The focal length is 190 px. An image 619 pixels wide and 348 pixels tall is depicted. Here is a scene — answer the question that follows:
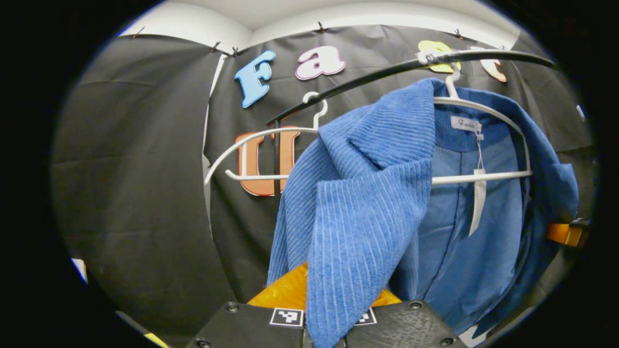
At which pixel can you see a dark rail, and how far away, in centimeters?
(416, 66), 15.8 centimeters

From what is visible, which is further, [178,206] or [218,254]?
[218,254]

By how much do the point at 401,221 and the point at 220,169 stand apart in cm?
84.6

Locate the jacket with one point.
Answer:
(360,211)

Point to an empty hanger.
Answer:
(256, 154)

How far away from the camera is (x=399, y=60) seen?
0.523 m

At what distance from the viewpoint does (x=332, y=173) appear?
0.458 ft

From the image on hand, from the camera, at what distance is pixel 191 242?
62.3 centimetres

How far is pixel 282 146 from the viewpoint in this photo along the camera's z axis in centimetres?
66.8

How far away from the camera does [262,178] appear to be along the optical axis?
26.4cm

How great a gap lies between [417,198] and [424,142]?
0.126 ft

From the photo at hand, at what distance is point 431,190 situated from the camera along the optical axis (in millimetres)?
144

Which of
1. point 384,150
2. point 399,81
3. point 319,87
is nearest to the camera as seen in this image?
point 384,150

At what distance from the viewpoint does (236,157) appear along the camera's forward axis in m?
0.757

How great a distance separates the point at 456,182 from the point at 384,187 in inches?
3.92

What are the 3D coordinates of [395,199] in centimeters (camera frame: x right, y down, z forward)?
(4.6, 1.5, 8.9)

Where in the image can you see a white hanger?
(481, 176)

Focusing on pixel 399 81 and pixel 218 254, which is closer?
pixel 399 81

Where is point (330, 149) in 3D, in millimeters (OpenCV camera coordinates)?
(15, -21, 132)

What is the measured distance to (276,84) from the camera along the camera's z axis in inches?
28.28

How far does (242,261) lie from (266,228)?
0.282 metres
